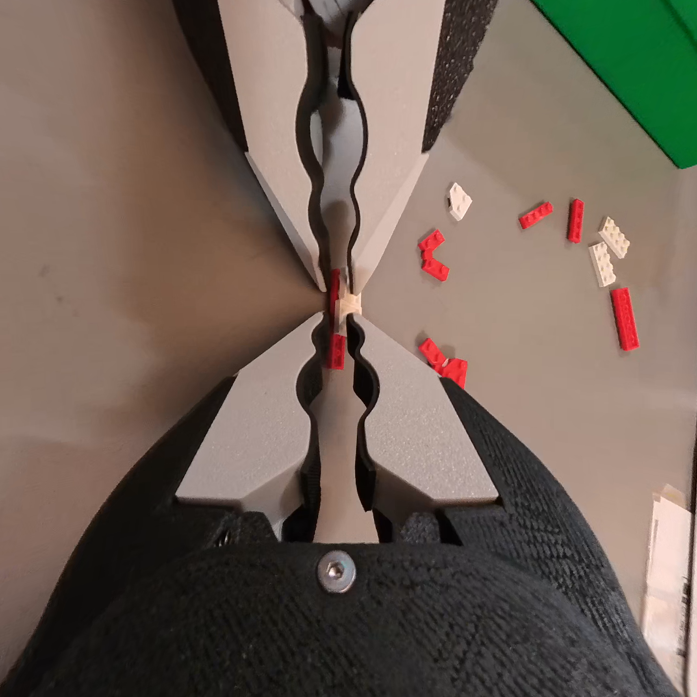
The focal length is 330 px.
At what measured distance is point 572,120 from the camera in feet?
0.837

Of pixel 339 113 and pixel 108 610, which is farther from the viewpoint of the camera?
pixel 339 113

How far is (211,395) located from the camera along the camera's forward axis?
0.089 metres

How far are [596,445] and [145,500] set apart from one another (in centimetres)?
28.4

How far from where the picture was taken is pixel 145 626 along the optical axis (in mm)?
44

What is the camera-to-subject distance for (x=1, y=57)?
11.1cm

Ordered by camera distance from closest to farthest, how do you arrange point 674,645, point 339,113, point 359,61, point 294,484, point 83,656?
1. point 83,656
2. point 294,484
3. point 359,61
4. point 339,113
5. point 674,645

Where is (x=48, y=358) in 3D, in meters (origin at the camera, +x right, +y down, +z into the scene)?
(-0.106, 0.003, 0.112)

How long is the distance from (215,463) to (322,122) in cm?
16.7

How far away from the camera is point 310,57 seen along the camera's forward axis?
9.7cm

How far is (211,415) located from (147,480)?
2.0cm

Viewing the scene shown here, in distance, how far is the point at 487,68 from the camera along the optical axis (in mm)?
218

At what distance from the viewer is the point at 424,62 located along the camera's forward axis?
0.094m

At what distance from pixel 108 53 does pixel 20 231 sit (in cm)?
7.9

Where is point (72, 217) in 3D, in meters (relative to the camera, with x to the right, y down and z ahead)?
(-0.102, -0.048, 0.117)

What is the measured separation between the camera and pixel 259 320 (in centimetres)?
14.5

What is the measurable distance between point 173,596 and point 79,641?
0.012 m

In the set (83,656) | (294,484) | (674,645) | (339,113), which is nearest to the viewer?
(83,656)

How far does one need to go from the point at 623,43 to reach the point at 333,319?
1.025 feet

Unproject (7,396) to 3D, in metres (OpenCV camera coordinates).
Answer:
(-0.115, 0.016, 0.107)

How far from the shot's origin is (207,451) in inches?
2.88

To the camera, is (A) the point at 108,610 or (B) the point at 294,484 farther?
(B) the point at 294,484

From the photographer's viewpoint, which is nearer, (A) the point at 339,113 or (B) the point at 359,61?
(B) the point at 359,61
